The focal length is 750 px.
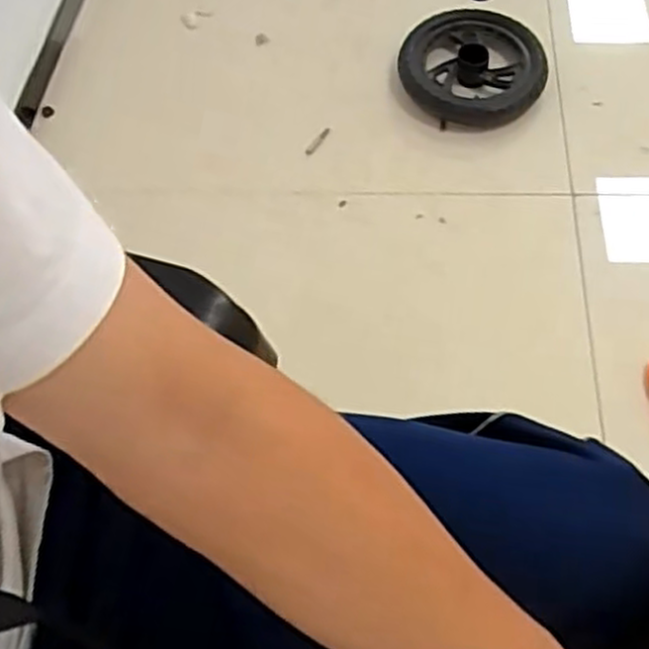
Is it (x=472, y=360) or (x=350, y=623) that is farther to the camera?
(x=472, y=360)

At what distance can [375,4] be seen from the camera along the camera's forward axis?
146.9 cm

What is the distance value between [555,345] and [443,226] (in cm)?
27.4

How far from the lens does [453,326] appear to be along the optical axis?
3.574 ft

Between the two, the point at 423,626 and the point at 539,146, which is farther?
the point at 539,146

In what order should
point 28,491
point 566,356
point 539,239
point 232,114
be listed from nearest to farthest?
point 28,491, point 566,356, point 539,239, point 232,114

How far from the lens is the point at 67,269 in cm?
26.4

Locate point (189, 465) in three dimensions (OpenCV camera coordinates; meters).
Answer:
(-0.048, 0.051, 0.319)

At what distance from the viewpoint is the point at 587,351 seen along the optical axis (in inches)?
40.00

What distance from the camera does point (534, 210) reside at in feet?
3.802

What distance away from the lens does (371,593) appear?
348mm

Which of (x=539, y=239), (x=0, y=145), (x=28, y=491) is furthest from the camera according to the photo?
(x=539, y=239)

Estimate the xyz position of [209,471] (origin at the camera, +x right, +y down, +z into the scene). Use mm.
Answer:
(-41, 54, 323)

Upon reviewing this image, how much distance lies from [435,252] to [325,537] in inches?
33.88

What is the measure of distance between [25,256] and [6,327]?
23 mm

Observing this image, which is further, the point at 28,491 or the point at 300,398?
the point at 28,491

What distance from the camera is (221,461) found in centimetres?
32.3

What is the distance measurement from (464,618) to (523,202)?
0.918 m

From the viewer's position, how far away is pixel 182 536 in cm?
34.8

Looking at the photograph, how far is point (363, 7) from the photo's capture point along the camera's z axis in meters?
1.460

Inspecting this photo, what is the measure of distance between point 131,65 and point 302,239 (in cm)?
54.7

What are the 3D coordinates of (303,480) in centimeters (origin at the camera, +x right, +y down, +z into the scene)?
(-0.5, 6.1, 33.4)

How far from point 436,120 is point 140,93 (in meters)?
0.567
